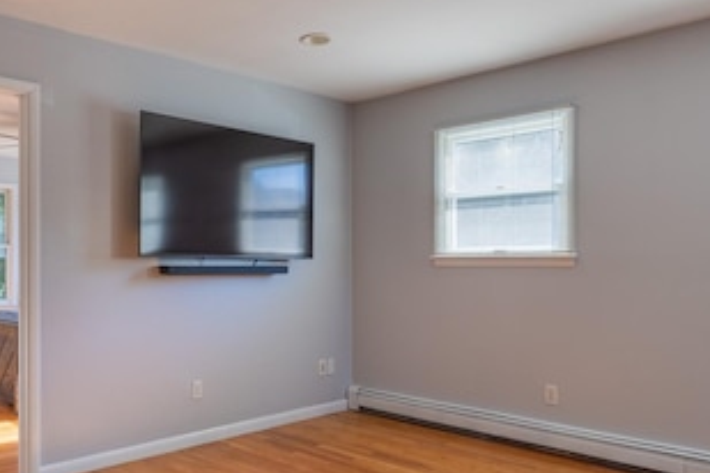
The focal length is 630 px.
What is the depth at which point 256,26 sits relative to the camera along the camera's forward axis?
3560 millimetres

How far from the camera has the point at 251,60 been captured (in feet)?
13.7

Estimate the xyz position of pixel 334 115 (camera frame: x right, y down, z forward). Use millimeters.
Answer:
(-212, -973, 5215)

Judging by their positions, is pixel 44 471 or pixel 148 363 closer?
pixel 44 471

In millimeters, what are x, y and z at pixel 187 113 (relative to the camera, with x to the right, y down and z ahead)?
(-1123, -809, 4061)

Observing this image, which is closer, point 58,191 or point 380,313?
point 58,191

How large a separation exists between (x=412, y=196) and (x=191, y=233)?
72.5 inches

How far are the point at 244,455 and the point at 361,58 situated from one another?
8.68ft

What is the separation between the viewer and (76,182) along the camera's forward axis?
11.2ft

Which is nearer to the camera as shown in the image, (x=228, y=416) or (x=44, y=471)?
(x=44, y=471)

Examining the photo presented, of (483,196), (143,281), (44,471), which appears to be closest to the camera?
(44,471)

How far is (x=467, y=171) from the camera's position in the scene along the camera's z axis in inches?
188

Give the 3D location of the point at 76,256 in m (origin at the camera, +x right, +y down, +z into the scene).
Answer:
(-1.60, 0.11, 3.40)

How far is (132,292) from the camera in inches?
146

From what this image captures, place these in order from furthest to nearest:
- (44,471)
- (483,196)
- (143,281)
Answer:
1. (483,196)
2. (143,281)
3. (44,471)

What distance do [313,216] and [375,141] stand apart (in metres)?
0.84

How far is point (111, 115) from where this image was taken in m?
3.60

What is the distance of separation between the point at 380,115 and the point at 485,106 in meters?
0.89

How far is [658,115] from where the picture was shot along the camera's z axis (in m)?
4.02

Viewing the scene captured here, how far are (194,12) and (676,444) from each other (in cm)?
357

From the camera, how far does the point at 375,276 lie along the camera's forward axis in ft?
17.0

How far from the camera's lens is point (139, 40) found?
3642 millimetres

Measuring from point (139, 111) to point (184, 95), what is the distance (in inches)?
15.9
